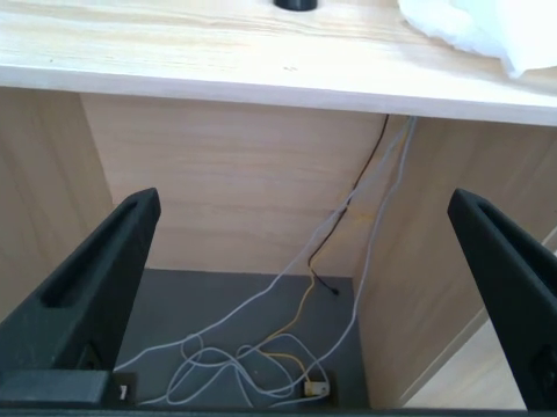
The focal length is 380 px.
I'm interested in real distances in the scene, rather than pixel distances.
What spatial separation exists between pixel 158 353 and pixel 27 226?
59.5 centimetres

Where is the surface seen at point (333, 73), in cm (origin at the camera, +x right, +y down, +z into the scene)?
(4.4, -10.8, 30.9)

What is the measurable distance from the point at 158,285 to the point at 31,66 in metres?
1.05

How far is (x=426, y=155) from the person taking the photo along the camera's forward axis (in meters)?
0.79

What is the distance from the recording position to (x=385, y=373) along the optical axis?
95.4cm

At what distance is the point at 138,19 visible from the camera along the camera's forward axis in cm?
36.5

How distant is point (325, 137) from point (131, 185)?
1.710 feet

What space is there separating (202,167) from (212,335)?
514mm

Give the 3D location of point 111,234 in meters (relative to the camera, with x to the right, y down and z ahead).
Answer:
(-0.046, 0.007, 0.107)

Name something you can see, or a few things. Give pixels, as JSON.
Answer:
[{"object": "loose cables", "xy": [291, 336]}]

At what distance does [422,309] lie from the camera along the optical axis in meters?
0.78

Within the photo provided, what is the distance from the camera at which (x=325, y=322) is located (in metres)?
1.19

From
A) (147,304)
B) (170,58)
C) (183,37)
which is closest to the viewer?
(170,58)

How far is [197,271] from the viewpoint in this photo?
128.0 centimetres

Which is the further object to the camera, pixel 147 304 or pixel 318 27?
pixel 147 304

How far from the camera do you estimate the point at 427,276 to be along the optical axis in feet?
2.50

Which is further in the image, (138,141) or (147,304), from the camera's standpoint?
(147,304)

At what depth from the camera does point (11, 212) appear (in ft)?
2.03
